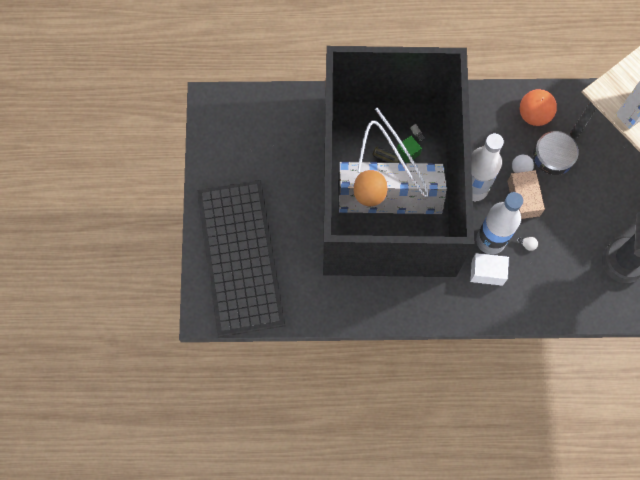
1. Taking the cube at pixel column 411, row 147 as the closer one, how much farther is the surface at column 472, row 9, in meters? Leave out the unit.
1.00
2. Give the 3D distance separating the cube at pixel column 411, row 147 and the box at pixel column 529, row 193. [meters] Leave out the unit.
0.25
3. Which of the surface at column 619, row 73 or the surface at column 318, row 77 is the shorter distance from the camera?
surface at column 619, row 73
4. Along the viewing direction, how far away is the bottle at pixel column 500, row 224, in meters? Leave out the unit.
1.70
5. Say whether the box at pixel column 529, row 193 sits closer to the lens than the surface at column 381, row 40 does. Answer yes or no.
Yes
